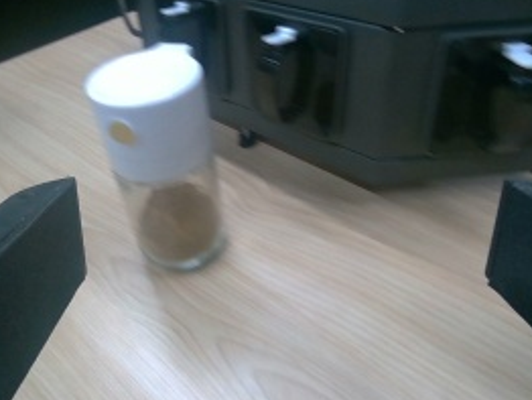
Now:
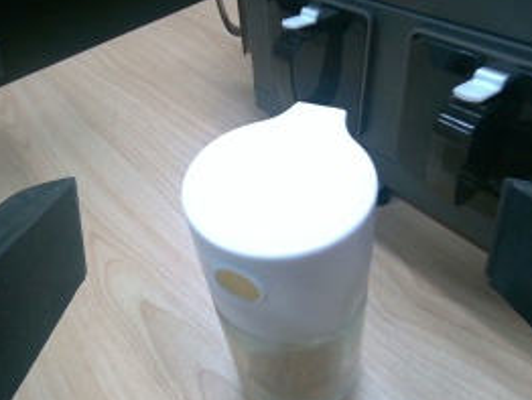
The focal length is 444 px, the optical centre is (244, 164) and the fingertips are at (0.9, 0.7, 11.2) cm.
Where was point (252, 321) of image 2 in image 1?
[133, 166]
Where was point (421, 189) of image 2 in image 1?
[266, 123]
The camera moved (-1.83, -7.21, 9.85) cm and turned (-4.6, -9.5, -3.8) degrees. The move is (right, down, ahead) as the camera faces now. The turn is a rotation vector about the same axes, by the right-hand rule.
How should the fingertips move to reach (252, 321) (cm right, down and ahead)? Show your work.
Match in image 1: (133, 166)
Lens distortion: small
Without the rotation = (133, 166) rotated by (4.6, 9.5, 3.8) degrees = (210, 126)
Disparity in y = 126 - 321 = -195 px
Pixels from centre = 126 - 164 = -38 px
Depth = (focal length * move down - pixels from centre * move ahead) / disparity = (444 * (-7.21) - (-38) * 9.85) / (-195) = (-3201.24 - (-374.3)) / (-195) = -2826.94 / (-195) = 14.5 cm
Right of the camera = (x - centre x) * depth / focal length = (252 - 244) * 14.5 / 444 = 0.3 cm
Down from the camera = (y - centre y) * depth / focal length = (321 - 164) * 14.5 / 444 = 5.1 cm
From the fingertips = (right, down, depth) - fingertips = (0.3, 5.1, 14.5) - (0.9, 0.7, 11.2) = (-0.6, 4.4, 3.3) cm
Between the fingers? no
